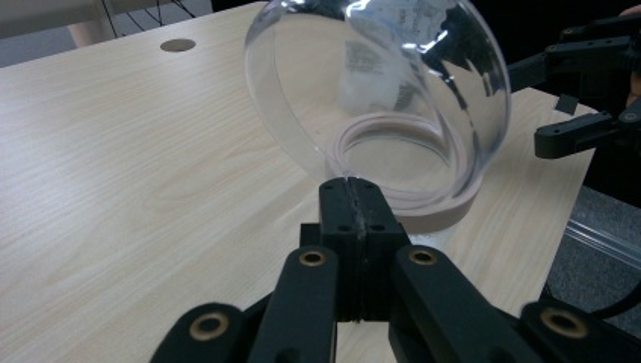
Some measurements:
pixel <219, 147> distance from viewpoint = 31.0 centimetres
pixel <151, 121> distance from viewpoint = 33.5 centimetres
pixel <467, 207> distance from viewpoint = 15.1 centimetres
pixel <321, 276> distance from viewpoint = 6.6 centimetres
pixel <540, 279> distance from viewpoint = 22.5 centimetres
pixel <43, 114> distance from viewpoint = 33.5 centimetres
